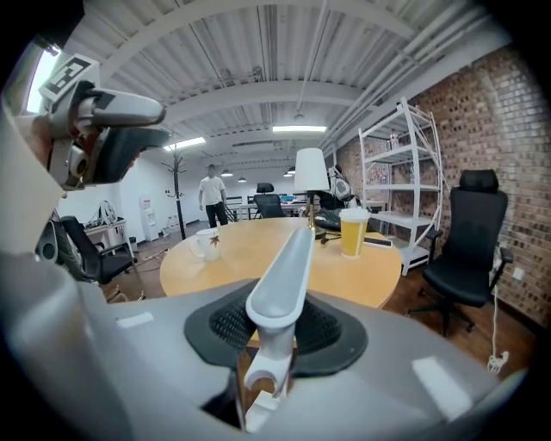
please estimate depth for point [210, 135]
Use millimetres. Approximately 3357 mm.
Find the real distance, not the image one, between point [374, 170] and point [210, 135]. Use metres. Approximately 4.48 m.
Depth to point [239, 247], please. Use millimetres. Approximately 497 mm.
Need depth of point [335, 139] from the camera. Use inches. Approximately 138 in.
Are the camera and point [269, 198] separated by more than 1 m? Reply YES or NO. YES.
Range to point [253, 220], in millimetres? Approximately 1028 mm.
